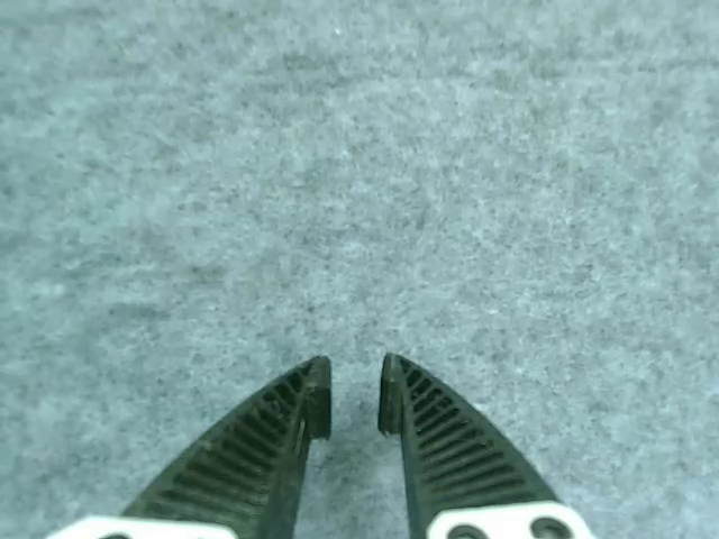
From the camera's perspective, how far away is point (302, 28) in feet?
0.576

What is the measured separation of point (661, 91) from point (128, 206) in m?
0.187

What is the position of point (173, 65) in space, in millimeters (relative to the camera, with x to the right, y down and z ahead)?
(-62, -70, 174)

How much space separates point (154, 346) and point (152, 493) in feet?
0.245

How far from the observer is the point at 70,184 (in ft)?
0.539

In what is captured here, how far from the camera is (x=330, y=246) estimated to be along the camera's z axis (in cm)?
16.3

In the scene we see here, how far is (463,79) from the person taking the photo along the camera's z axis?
17.4cm

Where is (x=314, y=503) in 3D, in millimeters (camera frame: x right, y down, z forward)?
(-12, 69, 151)

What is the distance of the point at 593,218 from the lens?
0.562 ft

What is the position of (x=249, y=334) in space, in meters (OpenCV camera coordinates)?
(-0.033, 0.020, 0.159)

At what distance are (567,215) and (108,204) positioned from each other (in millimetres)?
150

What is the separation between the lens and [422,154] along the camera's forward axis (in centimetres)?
16.9

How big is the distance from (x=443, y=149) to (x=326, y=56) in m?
0.051

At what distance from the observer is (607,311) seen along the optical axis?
167 mm

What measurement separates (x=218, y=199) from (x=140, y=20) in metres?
0.071

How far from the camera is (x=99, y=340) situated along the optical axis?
0.156 m

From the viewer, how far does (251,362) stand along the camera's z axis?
15.8 centimetres

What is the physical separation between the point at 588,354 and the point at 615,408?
0.061 ft
